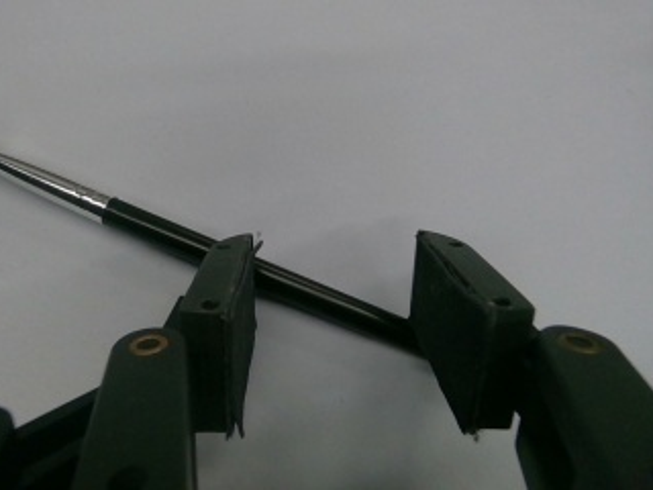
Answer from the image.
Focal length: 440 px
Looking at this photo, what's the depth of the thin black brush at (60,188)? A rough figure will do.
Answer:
Its depth is about 11 centimeters.
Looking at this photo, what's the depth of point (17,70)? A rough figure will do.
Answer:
Its depth is about 13 centimeters.
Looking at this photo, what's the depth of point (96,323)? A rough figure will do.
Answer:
Its depth is about 10 centimeters.
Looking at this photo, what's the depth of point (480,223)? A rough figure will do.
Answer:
Its depth is about 13 centimeters.
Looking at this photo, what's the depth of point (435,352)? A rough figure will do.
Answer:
Its depth is about 8 centimeters.
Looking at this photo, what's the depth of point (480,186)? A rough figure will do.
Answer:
Its depth is about 14 centimeters.
